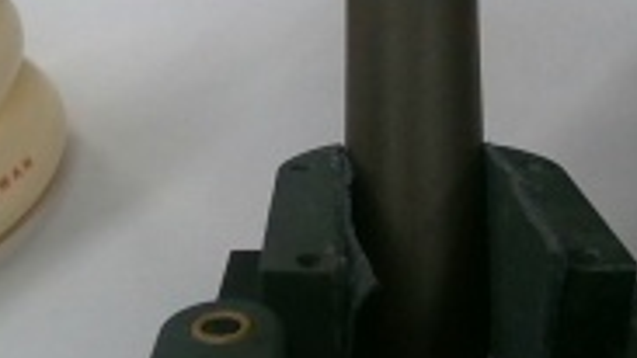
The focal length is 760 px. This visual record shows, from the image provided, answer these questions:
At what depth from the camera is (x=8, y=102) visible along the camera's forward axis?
0.228 metres

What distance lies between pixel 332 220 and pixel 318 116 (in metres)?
0.172

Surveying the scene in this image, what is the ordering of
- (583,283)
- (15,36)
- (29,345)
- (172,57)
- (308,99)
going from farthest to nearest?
1. (172,57)
2. (308,99)
3. (15,36)
4. (29,345)
5. (583,283)

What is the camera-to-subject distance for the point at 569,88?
9.39 inches

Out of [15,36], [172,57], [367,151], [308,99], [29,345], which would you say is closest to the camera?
[367,151]

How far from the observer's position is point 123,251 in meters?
0.222

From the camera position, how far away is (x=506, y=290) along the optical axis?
0.085m

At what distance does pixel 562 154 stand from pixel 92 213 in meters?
0.144

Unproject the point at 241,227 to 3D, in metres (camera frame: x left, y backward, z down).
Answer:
(0.022, -0.220, 0.014)

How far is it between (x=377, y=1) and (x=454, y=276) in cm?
3.5

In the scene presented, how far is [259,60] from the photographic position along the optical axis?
28.7 centimetres

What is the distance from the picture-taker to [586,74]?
0.242m

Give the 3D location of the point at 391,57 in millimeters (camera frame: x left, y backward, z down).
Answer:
(-9, -91, -14)

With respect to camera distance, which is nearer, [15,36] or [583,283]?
[583,283]

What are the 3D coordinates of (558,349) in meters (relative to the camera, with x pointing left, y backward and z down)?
(-0.024, -0.075, 0.017)

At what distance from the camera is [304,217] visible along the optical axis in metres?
0.085

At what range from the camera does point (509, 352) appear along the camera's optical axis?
0.085 meters

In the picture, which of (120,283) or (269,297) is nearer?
(269,297)

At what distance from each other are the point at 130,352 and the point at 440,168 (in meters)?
0.130

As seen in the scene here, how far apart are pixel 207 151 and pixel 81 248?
51 millimetres

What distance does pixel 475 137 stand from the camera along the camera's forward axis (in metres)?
0.091

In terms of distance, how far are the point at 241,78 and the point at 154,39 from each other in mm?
57

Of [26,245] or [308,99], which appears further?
[308,99]
